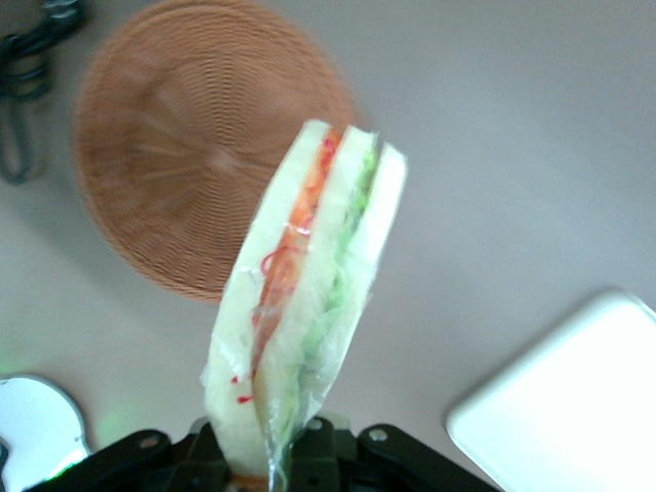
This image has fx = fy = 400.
the tray @ 574,411 depth: 18.4 inches
d(the sandwich @ 309,309, the empty basket @ 186,154): 15.0 inches
the sandwich @ 309,309 depth: 4.4 inches
depth reading for the surface at 171,427: 21.0 inches
